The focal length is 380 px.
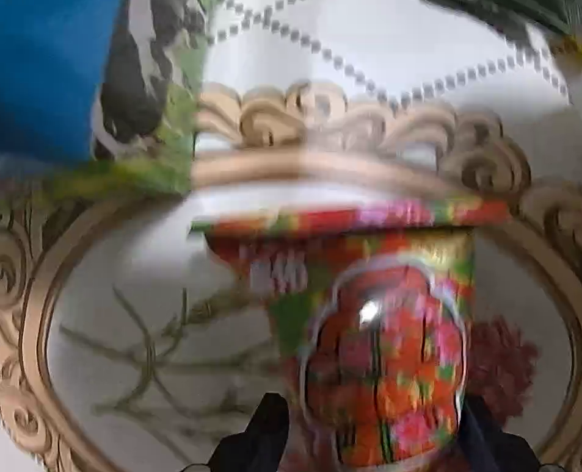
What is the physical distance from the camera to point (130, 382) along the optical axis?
11.9cm

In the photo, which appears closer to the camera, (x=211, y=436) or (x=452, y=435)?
(x=452, y=435)

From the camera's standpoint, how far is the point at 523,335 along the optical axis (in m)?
0.103

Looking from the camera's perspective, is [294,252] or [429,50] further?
[429,50]

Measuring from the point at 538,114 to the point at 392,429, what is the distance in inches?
4.39

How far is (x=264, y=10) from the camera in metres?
0.114

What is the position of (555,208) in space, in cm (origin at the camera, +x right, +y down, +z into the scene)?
(8.7, -1.3, 10.2)

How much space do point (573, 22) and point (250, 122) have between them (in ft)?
0.376

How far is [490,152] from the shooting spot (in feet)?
0.346

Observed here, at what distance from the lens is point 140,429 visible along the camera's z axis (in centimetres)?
11.8

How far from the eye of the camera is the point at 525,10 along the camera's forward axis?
0.090m

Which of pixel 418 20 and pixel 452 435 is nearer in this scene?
pixel 452 435

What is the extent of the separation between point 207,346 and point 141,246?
0.128ft

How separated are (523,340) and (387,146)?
0.078 meters

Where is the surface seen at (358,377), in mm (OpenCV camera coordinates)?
(15, 32, 79)

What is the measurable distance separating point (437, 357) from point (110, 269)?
10.7 cm

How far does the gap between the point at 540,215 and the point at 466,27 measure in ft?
0.235

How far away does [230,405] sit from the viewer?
0.114 m

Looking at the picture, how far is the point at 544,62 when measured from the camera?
0.103 metres

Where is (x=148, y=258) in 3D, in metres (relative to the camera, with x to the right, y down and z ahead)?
(-0.048, 0.006, 0.118)

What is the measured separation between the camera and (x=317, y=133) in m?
0.111
